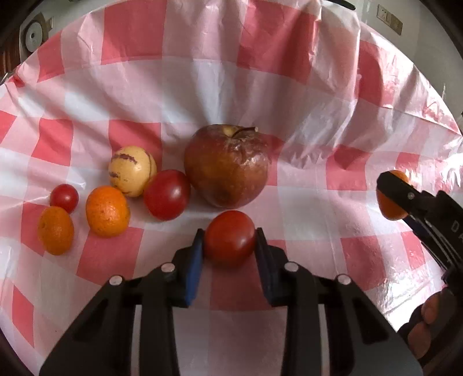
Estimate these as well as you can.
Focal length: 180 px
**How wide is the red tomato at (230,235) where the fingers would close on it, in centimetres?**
Around 3.3 cm, I'd say.

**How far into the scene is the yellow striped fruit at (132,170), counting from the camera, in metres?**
Around 0.119 m.

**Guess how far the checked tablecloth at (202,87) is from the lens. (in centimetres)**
Looks like 11.7 cm.

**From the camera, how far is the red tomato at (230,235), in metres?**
Its depth is about 0.106 m.

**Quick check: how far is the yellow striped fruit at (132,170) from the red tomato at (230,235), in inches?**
Looks like 3.4 in.

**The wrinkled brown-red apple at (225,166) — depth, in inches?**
Its depth is about 4.3 in.

